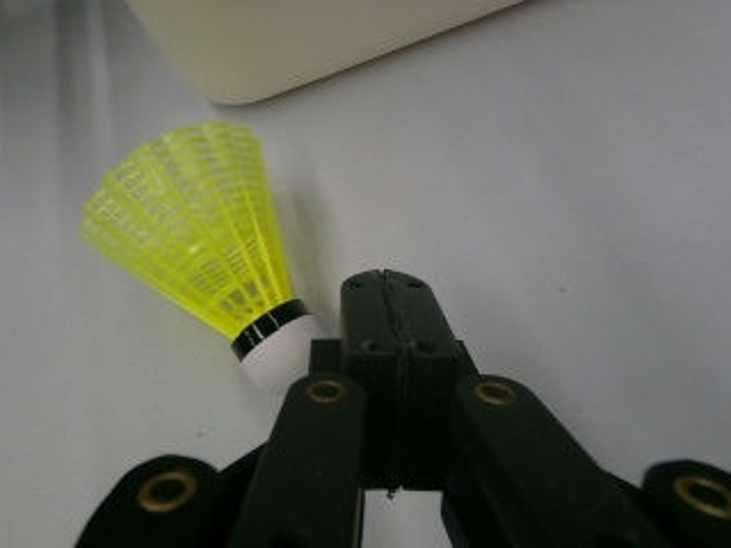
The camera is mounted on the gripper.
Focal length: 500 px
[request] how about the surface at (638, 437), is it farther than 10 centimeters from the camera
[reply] Yes.
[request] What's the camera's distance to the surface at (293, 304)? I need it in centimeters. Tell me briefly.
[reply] Roughly 15.4 centimeters from the viewpoint.
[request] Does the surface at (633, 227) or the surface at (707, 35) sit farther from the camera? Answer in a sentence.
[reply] It's the surface at (707, 35).
